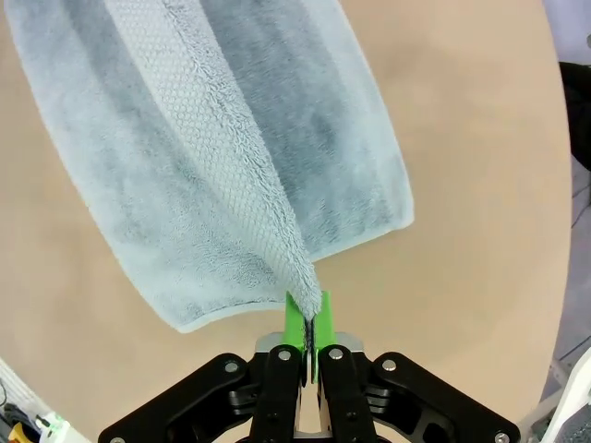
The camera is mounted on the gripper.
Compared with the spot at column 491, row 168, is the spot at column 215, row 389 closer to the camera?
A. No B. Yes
B.

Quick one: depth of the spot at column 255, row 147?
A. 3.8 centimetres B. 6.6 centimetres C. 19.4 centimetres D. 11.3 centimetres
D.

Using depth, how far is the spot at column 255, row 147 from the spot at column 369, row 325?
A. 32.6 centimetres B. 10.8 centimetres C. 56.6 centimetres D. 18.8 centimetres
D.

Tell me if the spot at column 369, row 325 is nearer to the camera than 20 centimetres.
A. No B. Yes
A.

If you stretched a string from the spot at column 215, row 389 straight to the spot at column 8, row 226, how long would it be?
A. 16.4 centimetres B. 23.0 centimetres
B.

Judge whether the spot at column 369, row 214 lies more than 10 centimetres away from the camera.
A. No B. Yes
B.

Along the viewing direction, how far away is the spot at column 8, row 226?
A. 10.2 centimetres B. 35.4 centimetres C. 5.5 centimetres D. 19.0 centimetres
D.

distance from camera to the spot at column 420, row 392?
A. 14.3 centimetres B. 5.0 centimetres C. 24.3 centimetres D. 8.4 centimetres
D.

